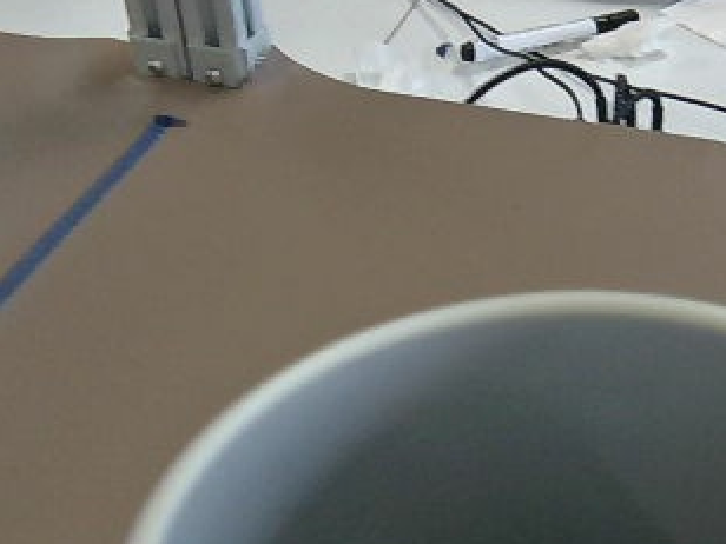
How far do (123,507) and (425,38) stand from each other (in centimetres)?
53.0

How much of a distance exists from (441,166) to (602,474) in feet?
1.24

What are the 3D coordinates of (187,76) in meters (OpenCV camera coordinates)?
(-0.090, -0.101, 0.573)

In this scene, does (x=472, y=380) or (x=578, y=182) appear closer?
(x=472, y=380)

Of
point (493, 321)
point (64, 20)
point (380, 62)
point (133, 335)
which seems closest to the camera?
point (493, 321)

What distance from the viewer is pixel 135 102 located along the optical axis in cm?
57.0

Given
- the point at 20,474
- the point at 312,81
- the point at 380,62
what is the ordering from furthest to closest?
the point at 380,62, the point at 312,81, the point at 20,474

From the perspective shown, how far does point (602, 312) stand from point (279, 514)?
0.04 meters

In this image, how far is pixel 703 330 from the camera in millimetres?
126

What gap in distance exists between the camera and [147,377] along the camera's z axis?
0.42 meters

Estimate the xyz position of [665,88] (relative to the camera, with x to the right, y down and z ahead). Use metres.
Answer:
(0.210, -0.128, 0.741)

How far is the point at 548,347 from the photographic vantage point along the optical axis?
13.3 centimetres

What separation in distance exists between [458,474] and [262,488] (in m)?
0.03

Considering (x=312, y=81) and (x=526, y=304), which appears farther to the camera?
(x=312, y=81)

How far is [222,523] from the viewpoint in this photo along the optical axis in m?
0.12

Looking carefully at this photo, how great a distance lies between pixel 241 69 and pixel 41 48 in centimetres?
13.6

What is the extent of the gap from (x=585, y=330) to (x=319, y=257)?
33.7cm

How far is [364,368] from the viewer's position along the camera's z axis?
0.419ft

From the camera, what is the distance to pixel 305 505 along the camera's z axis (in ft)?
0.42

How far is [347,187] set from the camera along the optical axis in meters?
0.50

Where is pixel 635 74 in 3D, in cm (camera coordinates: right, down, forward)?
(19.2, -14.0, 75.8)

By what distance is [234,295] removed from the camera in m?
0.45
